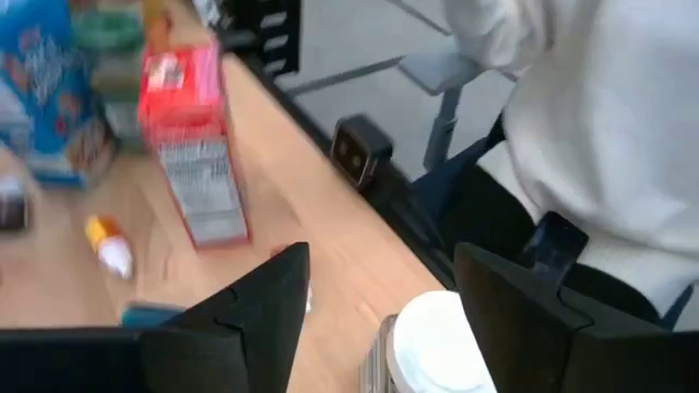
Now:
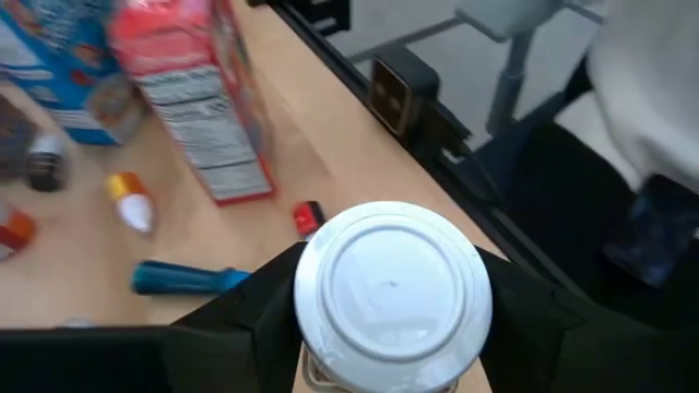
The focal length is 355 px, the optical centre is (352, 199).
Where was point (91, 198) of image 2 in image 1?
[61, 241]
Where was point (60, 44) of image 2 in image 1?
[47, 94]
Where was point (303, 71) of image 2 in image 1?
[268, 121]
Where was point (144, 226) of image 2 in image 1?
[124, 269]
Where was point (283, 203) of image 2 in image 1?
[256, 245]
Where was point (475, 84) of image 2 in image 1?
[406, 122]
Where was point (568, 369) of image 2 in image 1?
on the gripper
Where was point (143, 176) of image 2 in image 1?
[119, 218]
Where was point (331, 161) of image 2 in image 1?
[299, 206]
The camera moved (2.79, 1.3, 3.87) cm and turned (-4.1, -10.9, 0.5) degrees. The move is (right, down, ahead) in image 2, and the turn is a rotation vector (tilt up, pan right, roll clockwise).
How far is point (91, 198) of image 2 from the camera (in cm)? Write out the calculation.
Same point in image 1: (61, 241)
Lens distortion: small
With the camera's turn undone = (61, 241) rotated by (4.1, 10.9, -0.5) degrees = (161, 214)
Shift in x = 161 − 91 = 70 px
Pixels from centre = 161 − 352 = -191 px
Depth = (focal length × move right − pixels from centre × move ahead) ÷ shift = (355 × 2.79 − (-191) × 3.87) ÷ 70 = (990.45 − (-739.17)) ÷ 70 = 1729.62 ÷ 70 = 24.7 cm
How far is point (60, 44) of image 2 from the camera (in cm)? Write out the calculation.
Same point in image 1: (47, 94)
Lens distortion: small
With the camera's turn undone = (47, 94) rotated by (4.1, 10.9, -0.5) degrees = (143, 83)
Shift in x = 143 − 60 = 83 px
Pixels from centre = 143 − 352 = -209 px
Depth = (focal length × move right − pixels from centre × move ahead) ÷ shift = (355 × 2.79 − (-209) × 3.87) ÷ 83 = (990.45 − (-808.83)) ÷ 83 = 1799.28 ÷ 83 = 21.7 cm
